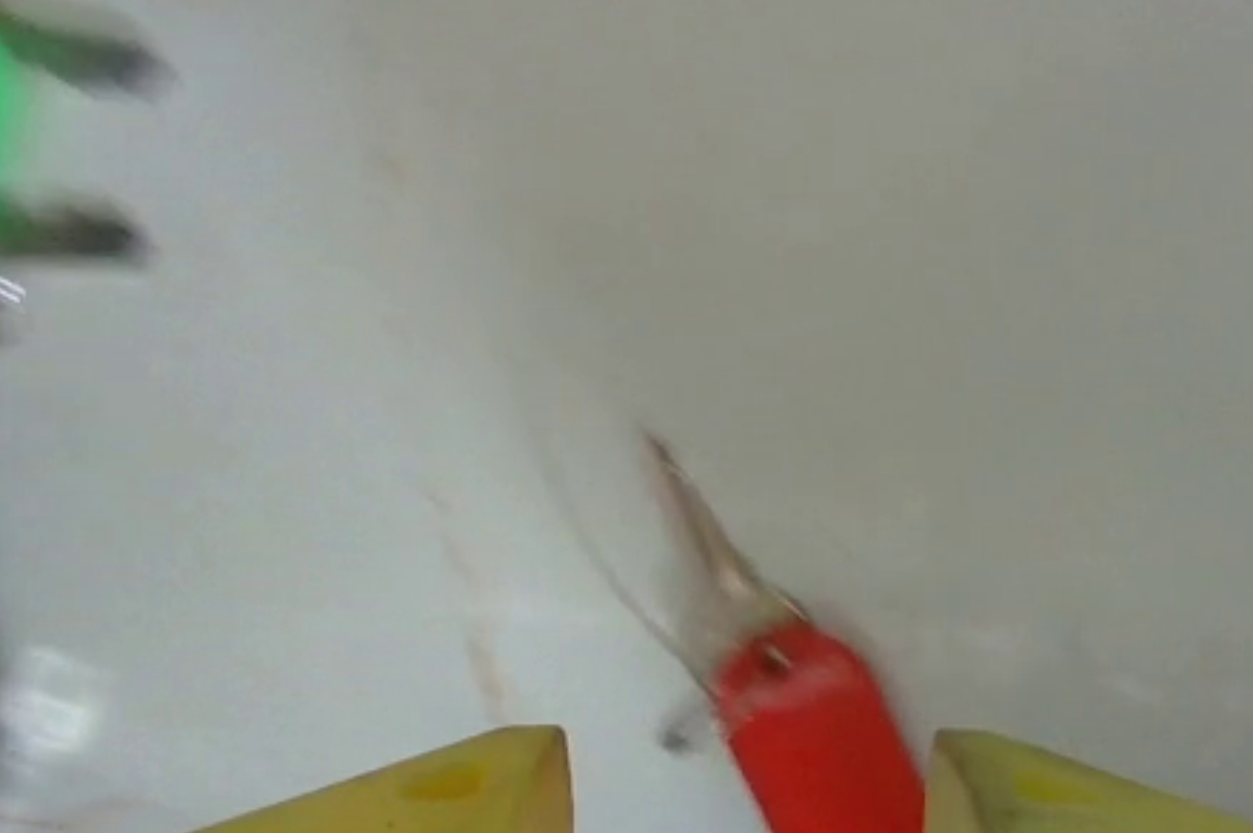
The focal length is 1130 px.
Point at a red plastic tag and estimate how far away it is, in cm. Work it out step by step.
Pixel: (809, 723)
Edge pixels: (768, 824), (909, 754)
Span in pixels = √((909 - 768)² + (824 - 754)²) = 157 px
True span ≈ 2.2 cm
Depth = focal length · true span / span in pixels = 1130 · 2.2 / 157 = 15.8 cm
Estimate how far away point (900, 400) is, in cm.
14.0
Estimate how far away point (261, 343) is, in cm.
16.6
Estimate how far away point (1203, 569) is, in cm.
13.3
